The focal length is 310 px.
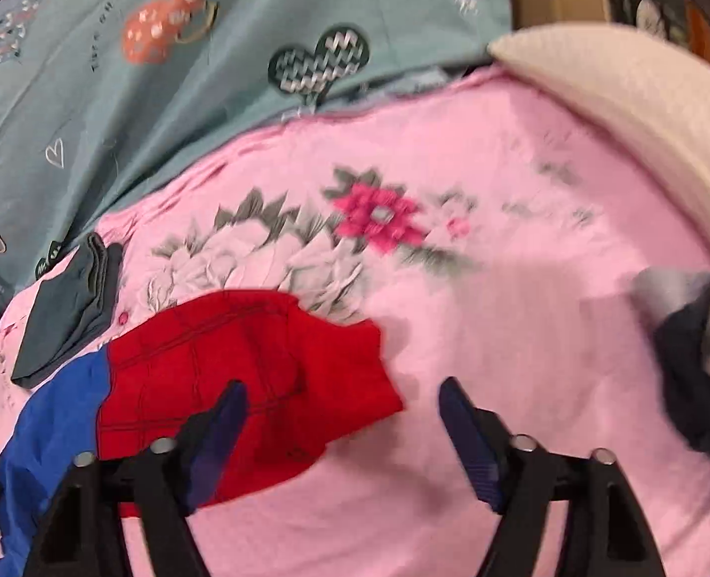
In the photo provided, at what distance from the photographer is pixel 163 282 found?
0.24 meters

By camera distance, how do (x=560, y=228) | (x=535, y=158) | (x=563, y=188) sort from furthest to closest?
(x=535, y=158) → (x=563, y=188) → (x=560, y=228)

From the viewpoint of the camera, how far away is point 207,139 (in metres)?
0.35

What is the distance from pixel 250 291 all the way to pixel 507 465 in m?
0.15

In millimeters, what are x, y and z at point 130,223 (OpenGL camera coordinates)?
(-288, 87, -312)

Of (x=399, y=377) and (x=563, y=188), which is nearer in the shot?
(x=399, y=377)

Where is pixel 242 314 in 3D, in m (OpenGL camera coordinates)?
(-0.061, -0.014, -0.159)

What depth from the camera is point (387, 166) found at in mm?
265

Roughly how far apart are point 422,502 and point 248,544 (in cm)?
8.8

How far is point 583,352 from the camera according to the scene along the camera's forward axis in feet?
0.45

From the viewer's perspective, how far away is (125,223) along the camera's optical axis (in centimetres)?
31.3

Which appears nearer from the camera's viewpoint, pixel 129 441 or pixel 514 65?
pixel 129 441

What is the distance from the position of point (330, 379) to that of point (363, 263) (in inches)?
3.61

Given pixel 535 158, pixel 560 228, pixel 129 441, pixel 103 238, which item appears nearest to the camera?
pixel 129 441

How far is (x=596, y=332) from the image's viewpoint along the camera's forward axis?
14.3cm

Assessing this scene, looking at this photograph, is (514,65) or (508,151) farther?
(514,65)

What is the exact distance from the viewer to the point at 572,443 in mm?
109

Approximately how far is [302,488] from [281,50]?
46.3 centimetres

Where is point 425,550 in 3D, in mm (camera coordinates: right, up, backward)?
(32, -112, -94)

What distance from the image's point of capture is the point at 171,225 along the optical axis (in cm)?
28.6

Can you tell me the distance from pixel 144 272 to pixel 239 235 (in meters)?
0.12

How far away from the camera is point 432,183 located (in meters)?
0.25

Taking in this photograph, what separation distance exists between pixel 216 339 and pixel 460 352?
0.14 metres
